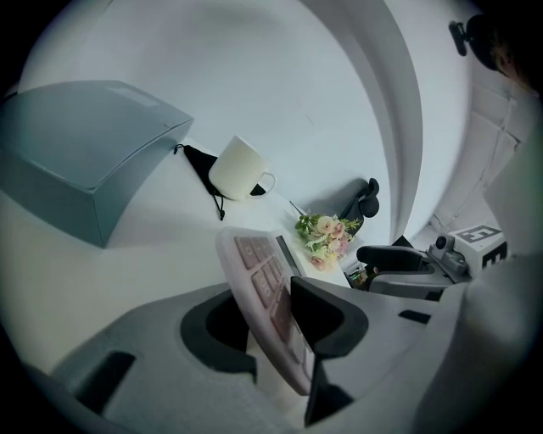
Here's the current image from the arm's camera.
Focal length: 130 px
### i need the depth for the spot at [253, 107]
About 12.2 inches.

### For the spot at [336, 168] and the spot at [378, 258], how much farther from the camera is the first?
About 15.2 inches.

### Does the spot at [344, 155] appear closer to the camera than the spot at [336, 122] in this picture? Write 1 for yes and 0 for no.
0

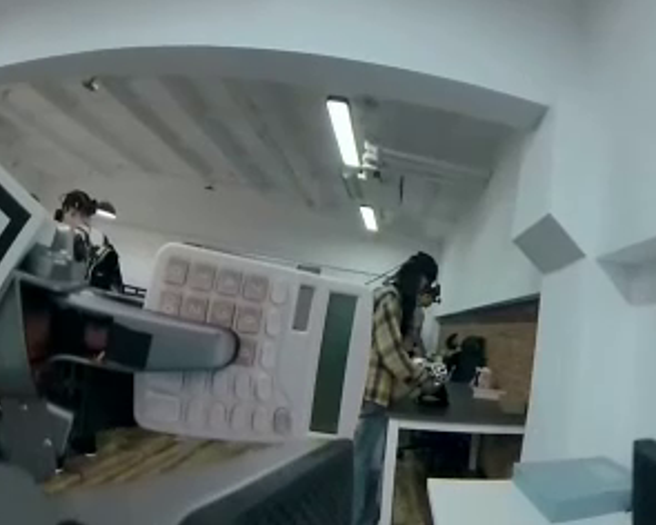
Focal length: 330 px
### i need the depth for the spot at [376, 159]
About 134.1 inches.

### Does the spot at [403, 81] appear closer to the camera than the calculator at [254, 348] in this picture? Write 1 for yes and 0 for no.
0

